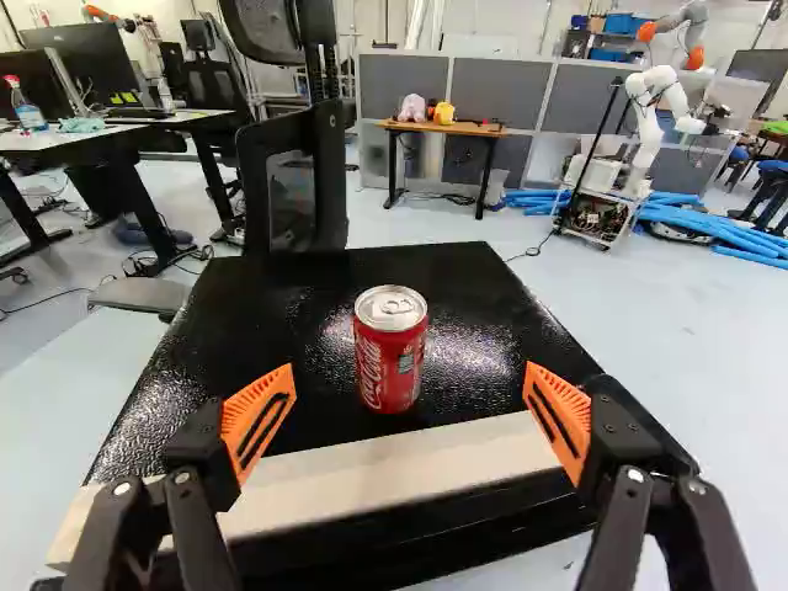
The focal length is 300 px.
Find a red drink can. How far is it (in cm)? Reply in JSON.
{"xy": [392, 350], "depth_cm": 21.3}
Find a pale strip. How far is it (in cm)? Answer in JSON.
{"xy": [381, 474], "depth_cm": 22.5}
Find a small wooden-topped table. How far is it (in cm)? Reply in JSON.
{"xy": [443, 127], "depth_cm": 238.9}
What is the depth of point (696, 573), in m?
0.080
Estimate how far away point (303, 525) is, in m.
0.199
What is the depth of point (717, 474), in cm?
103.7
